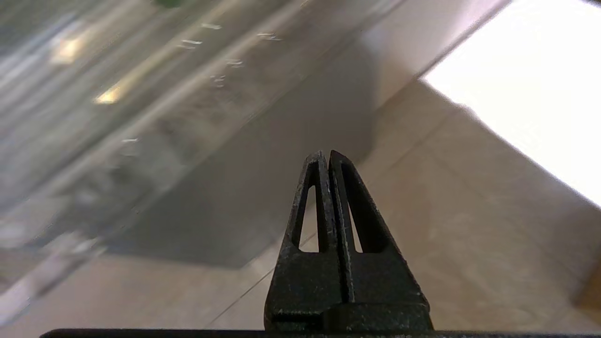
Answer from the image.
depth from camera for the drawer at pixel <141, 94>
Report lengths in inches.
15.3
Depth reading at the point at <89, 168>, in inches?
15.4
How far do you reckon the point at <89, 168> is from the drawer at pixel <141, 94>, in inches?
4.6
